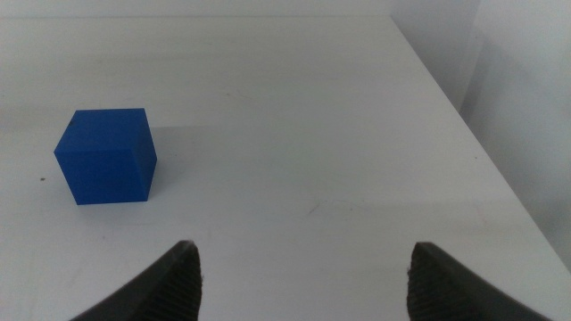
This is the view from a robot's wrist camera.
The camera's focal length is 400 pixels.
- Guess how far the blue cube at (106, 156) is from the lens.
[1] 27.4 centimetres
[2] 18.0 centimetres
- 1
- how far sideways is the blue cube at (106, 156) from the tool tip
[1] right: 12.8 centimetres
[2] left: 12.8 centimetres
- 2
